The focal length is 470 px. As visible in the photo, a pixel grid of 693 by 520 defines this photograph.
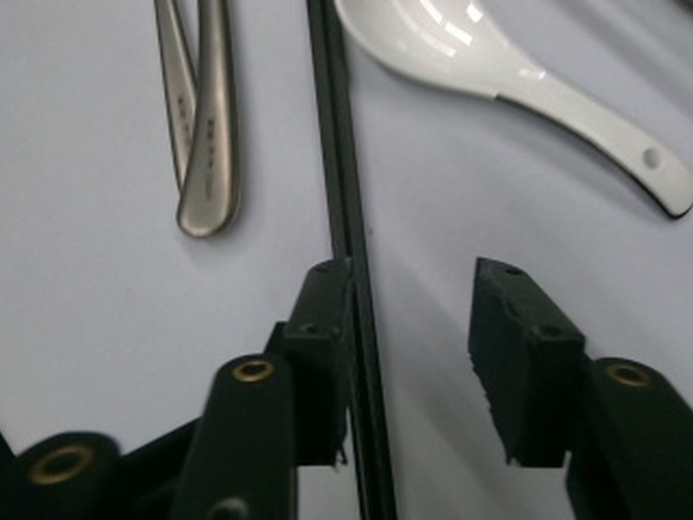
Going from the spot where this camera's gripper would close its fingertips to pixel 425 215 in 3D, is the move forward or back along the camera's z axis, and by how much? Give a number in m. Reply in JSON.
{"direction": "forward", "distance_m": 0.035}

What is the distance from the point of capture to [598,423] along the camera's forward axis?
0.197ft

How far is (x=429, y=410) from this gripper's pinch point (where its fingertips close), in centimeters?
4.2

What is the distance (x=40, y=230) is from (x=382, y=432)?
0.127 metres

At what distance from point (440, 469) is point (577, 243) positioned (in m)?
0.077

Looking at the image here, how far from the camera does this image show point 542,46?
0.522 feet

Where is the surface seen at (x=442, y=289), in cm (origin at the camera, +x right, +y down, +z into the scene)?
(2.9, 0.9, 14.0)

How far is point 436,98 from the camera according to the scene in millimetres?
157

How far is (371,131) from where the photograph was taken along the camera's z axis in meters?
0.156

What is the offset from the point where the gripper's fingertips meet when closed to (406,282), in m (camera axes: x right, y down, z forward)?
(0.005, 0.000, 0.030)

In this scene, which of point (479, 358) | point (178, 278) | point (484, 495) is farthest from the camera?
point (178, 278)

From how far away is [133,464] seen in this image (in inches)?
2.42

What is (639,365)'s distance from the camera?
0.223ft

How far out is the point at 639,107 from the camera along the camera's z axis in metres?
0.150

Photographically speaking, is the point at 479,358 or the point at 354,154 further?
the point at 354,154

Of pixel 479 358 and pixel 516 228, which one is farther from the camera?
pixel 516 228

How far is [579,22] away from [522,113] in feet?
0.140

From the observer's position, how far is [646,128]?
14.8 cm

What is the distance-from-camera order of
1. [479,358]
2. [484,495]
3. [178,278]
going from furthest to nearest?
1. [178,278]
2. [484,495]
3. [479,358]

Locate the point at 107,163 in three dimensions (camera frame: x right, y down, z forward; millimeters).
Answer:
(-80, -32, 161)

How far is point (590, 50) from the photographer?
15.7 cm

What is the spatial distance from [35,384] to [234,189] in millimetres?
83

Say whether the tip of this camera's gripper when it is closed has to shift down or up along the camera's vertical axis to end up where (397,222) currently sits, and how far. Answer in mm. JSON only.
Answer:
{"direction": "up", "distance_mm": 18}

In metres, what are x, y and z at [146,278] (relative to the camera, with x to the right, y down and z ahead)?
(-0.062, 0.006, 0.149)

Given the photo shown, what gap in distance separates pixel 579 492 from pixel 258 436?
0.046 meters

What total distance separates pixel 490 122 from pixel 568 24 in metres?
0.048

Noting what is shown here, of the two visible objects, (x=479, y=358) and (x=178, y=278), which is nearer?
(x=479, y=358)
